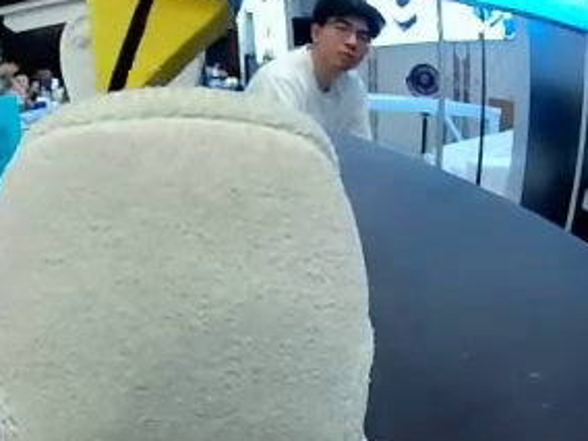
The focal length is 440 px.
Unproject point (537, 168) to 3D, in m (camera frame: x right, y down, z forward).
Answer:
(1.111, -0.261, 1.755)

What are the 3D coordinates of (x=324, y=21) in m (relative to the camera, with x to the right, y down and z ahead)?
(0.115, -0.592, 1.220)

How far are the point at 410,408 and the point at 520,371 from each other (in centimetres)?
7.1

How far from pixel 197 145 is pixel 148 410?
0.130 feet

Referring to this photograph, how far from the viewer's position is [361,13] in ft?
3.899

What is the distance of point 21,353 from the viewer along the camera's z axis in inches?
2.12

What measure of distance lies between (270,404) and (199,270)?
0.022 metres

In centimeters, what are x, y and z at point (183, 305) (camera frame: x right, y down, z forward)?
(-1.5, 1.2, 5.9)

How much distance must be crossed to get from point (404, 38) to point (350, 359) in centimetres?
465.4

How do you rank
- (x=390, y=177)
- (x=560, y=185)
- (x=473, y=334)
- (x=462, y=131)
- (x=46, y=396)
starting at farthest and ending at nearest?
(x=462, y=131), (x=560, y=185), (x=390, y=177), (x=473, y=334), (x=46, y=396)

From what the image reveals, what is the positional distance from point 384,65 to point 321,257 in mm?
4940

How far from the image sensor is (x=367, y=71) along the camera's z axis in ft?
16.191

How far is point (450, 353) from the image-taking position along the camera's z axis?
207 millimetres

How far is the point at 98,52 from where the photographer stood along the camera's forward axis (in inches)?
4.31

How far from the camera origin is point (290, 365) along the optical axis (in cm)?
6.2

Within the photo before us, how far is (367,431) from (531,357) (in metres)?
0.112

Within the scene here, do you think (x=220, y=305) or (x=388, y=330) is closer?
(x=220, y=305)

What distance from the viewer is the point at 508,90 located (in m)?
2.782

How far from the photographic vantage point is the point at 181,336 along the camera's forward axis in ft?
0.189

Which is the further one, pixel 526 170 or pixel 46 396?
pixel 526 170

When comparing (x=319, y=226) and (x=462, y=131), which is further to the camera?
(x=462, y=131)

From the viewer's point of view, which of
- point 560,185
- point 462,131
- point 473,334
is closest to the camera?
point 473,334

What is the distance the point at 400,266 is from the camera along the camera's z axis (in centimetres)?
30.5
